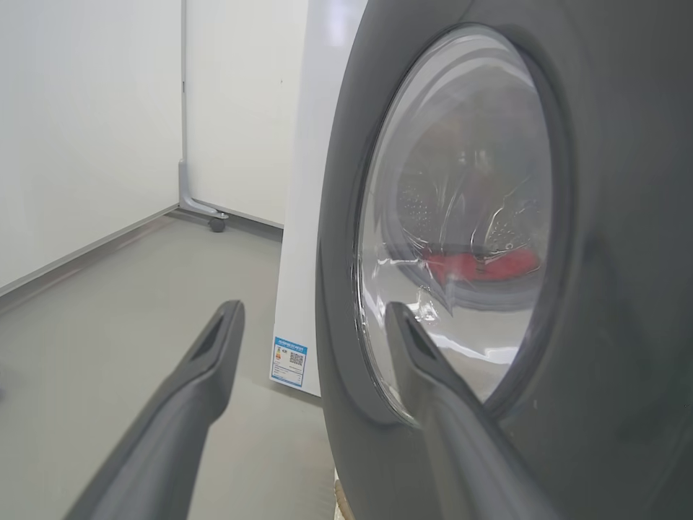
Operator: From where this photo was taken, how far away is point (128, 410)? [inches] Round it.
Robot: 22
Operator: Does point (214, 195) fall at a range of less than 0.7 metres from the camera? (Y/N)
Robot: N.
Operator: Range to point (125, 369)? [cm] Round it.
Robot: 63
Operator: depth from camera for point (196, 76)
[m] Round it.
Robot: 1.03
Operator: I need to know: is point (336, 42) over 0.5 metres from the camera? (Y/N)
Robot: N.
